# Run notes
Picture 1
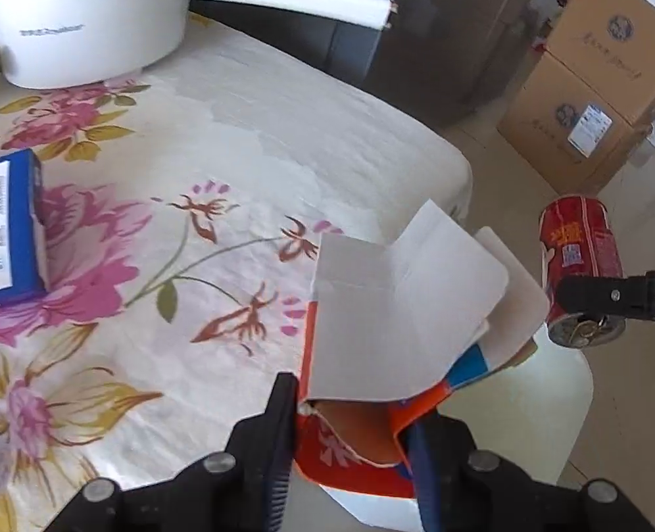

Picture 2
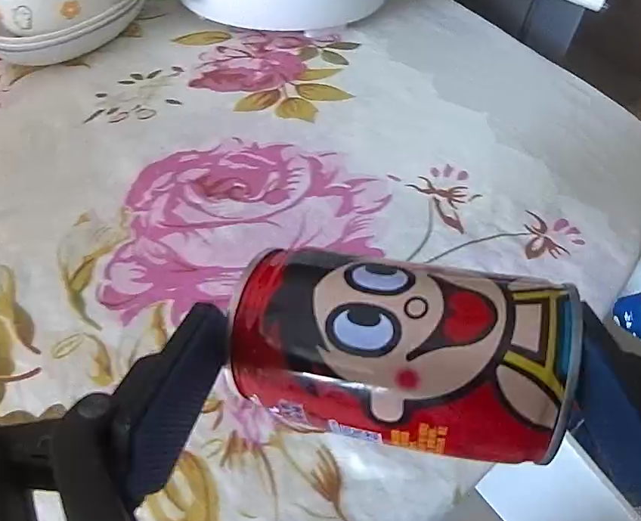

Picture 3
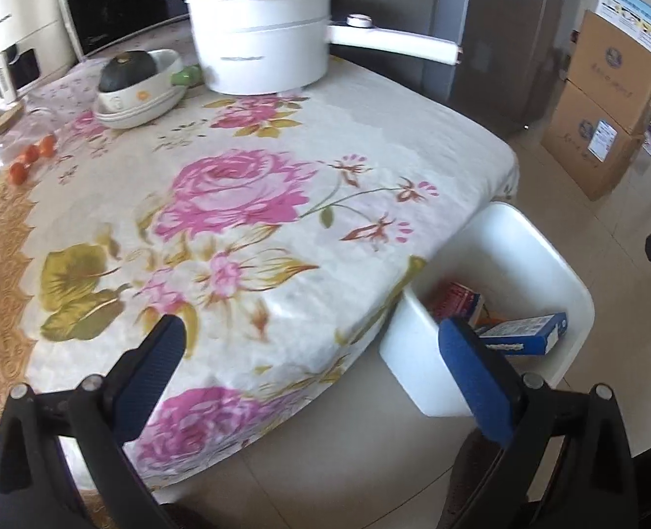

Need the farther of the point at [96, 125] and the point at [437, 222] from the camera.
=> point at [96, 125]
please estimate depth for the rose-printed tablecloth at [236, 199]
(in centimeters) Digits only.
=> 28.8
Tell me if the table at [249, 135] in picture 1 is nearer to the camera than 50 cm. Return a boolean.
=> true
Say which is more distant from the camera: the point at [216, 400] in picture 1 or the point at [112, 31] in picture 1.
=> point at [112, 31] in picture 1
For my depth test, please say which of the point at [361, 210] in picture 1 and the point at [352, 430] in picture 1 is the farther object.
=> point at [361, 210] in picture 1
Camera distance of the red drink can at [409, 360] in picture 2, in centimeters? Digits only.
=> 10.0
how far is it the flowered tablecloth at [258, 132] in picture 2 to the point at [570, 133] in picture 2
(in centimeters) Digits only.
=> 24.8
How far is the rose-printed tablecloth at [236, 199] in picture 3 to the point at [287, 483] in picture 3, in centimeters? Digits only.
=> 44.1
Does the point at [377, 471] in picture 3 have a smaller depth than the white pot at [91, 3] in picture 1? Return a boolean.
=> false
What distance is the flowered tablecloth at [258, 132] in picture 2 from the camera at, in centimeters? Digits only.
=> 30.6
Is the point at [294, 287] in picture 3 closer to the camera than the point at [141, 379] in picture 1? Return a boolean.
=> false
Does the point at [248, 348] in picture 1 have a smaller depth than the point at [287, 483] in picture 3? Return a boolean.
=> true
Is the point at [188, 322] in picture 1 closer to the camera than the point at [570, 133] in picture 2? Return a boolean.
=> true
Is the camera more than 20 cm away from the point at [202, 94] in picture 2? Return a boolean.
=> true
